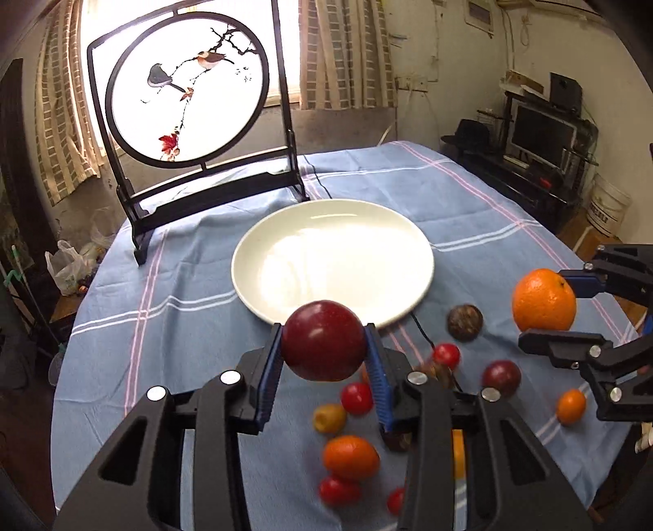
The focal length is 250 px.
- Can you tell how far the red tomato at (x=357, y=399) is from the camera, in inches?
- Estimated at 7.3 in.
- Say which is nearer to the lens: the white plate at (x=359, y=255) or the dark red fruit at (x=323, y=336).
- The dark red fruit sits closer.
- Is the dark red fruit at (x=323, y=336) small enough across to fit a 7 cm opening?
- yes
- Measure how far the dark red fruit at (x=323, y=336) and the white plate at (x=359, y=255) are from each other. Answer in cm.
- Around 25.7 cm.
